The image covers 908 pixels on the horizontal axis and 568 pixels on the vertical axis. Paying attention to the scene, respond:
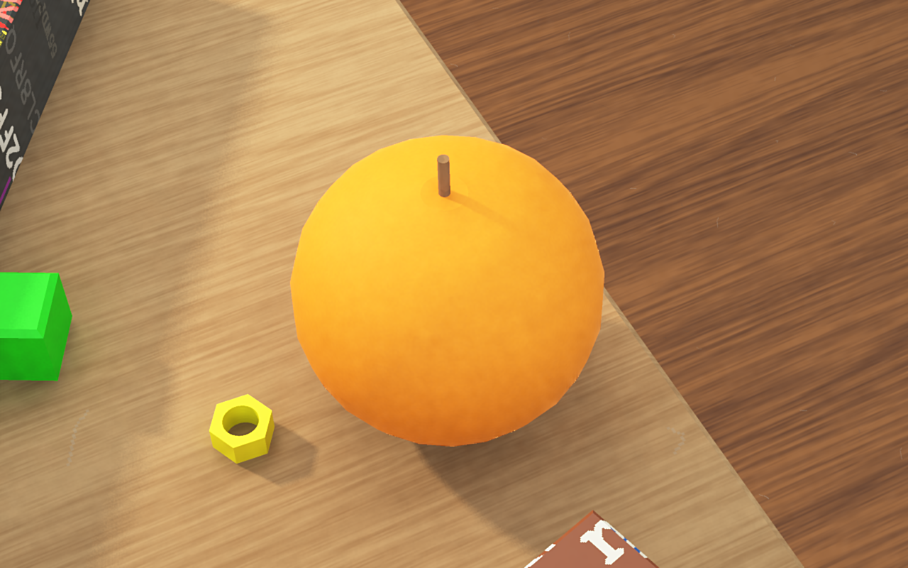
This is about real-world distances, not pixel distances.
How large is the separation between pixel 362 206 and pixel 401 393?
0.04 metres

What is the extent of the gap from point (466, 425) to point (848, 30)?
1.19 meters

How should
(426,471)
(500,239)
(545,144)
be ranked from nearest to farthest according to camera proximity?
(500,239) < (426,471) < (545,144)

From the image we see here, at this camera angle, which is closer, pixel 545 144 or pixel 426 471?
pixel 426 471

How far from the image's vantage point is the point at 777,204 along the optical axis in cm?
132.9

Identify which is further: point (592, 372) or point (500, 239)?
point (592, 372)

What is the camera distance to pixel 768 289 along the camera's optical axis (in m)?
1.27

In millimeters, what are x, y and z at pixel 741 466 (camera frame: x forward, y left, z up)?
(1175, -203, -128)

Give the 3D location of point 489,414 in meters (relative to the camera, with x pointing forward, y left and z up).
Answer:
(0.347, -0.007, -0.027)

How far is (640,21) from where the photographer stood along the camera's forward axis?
1.47 m

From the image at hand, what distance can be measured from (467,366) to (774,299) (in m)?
0.96

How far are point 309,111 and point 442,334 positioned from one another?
0.434 ft

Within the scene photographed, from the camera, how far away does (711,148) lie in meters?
1.37

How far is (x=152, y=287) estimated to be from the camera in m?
0.41

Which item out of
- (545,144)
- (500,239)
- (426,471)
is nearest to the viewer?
(500,239)

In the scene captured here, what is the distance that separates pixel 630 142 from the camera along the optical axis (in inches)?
54.17

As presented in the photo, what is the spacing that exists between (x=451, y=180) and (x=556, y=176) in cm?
101.4

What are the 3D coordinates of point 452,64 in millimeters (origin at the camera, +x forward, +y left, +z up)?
(1438, 1, 189)

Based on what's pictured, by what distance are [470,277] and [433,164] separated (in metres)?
0.03

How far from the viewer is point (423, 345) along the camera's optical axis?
1.103 feet

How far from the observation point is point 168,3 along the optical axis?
1.566 feet

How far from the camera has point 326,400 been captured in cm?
38.9
